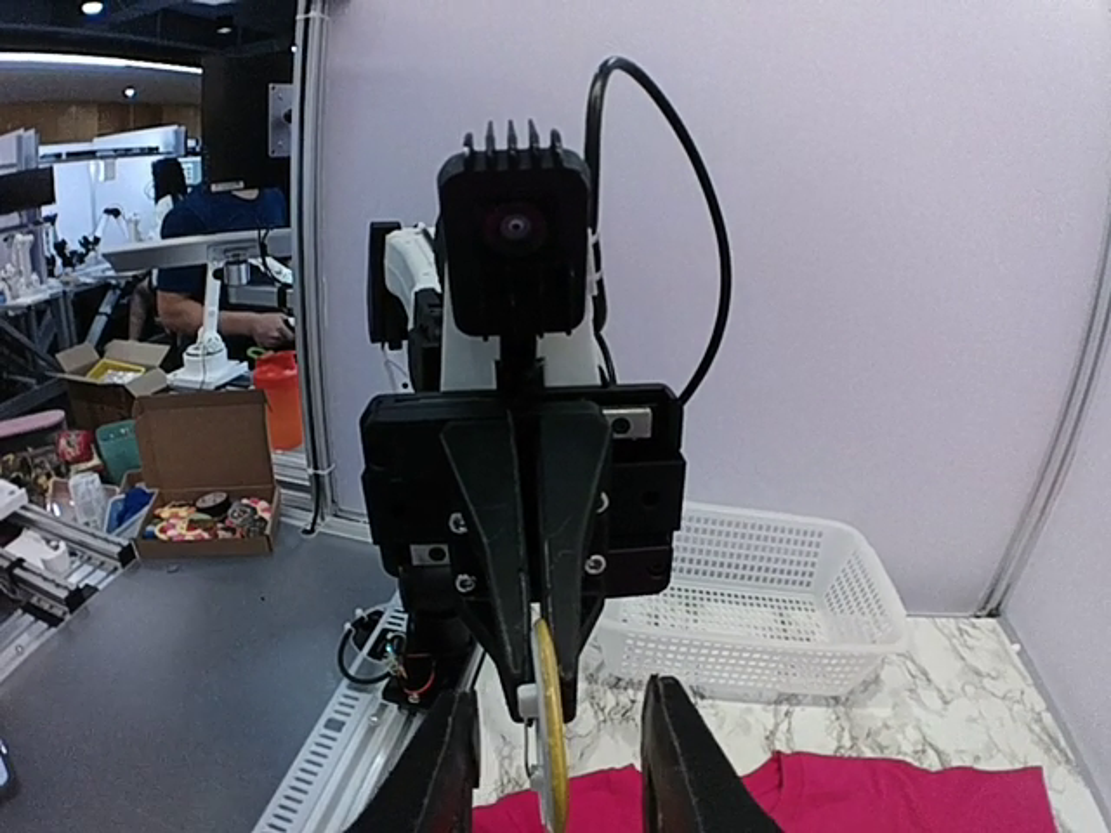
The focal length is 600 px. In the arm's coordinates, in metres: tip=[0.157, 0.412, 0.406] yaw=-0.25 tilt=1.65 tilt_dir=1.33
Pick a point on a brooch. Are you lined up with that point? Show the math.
Brooch: pixel (549, 731)
Spot straight below the gripper: (547, 725)
Error right in the image ≈ 0.000 m
Error up in the image ≈ 0.000 m
Image right, in the arm's axes = (cos(yaw), sin(yaw)) = (cos(-0.25), sin(-0.25)) = (0.969, -0.247)
Image up, in the arm's axes = (-sin(yaw), cos(yaw)) = (0.247, 0.969)
Move = error right · image right + error up · image up = 0.000 · (0.969, -0.247) + 0.000 · (0.247, 0.969) = (0.000, 0.000) m
Goal = tip + move = (0.157, 0.412) + (0.000, 0.000) = (0.157, 0.412) m
Length of the move = √(0.000² + 0.000²) = 0.000 m
Lined up (within 0.02 m)? 0.000 < 0.02, so yes
